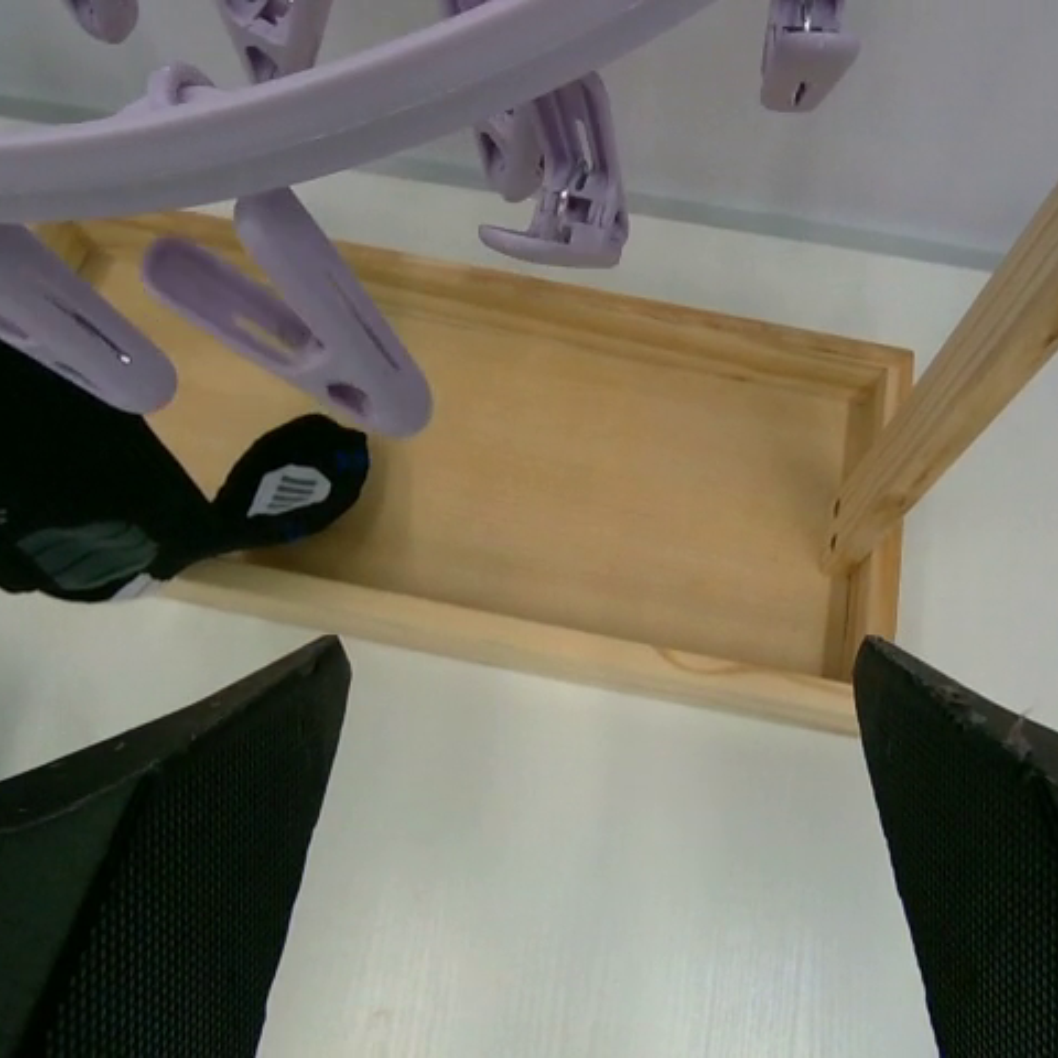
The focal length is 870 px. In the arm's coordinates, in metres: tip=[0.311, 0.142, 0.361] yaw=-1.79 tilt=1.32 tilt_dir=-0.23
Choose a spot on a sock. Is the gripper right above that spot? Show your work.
Sock: pixel (58, 494)
Where the gripper would land: (572, 856)
Error right in the image ~ -0.191 m
Error up in the image ~ 0.102 m
Image right, in the arm's axes = (cos(yaw), sin(yaw)) = (cos(-1.79), sin(-1.79)) = (-0.217, -0.976)
Image up, in the arm's axes = (-sin(yaw), cos(yaw)) = (0.976, -0.217)
Move = error right * image right + error up * image up = -0.191 * (-0.217, -0.976) + 0.102 * (0.976, -0.217) = (0.141, 0.164) m
New position = tip + move = (0.311, 0.142) + (0.141, 0.164) = (0.452, 0.306) m
Length of the move = sqrt(0.141**2 + 0.164**2) = 0.216 m
Lined up (within 0.02 m)? 0.216 >= 0.02, so no
